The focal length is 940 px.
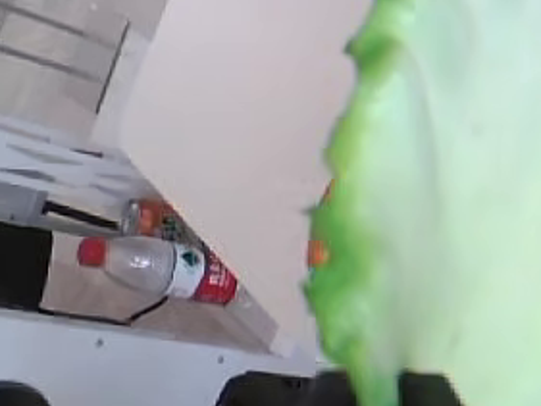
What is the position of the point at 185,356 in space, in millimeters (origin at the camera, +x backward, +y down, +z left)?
(-1094, 177, 97)

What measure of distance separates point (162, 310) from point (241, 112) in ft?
2.176

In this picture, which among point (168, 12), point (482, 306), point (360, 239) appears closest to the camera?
point (360, 239)

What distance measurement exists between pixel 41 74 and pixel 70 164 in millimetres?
2090

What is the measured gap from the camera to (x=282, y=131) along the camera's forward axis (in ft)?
1.905

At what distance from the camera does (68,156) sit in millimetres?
1293

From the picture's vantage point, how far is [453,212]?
0.448 ft

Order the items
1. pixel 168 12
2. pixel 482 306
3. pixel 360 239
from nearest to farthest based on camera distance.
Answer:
pixel 360 239
pixel 482 306
pixel 168 12

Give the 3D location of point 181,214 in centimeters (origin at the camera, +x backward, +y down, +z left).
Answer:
(-65.8, 0.8, 6.0)

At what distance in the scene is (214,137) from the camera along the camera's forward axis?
2.113 feet

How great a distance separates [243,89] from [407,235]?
0.511 m

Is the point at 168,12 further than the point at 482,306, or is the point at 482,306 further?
the point at 168,12

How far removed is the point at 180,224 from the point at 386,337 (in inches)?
45.23

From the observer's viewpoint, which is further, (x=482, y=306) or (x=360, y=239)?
(x=482, y=306)

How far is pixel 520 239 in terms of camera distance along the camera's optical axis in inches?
5.94

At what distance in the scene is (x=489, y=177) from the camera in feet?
0.470

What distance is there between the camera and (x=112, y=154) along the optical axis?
1326 millimetres

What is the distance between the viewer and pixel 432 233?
0.131 m

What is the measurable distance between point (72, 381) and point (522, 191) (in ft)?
3.079

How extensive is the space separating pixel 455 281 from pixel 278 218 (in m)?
0.427

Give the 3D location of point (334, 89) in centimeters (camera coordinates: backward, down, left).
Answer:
(-54.9, -6.6, -3.7)

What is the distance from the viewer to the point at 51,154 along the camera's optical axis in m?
1.278
